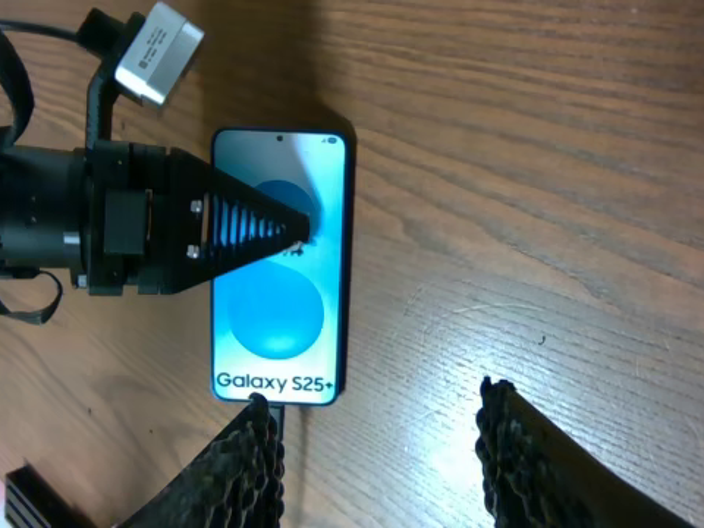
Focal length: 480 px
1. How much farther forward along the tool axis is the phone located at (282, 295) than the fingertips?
around 16.8 cm
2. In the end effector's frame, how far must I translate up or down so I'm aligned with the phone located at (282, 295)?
down by 6.0 cm
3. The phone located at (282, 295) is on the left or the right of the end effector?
left
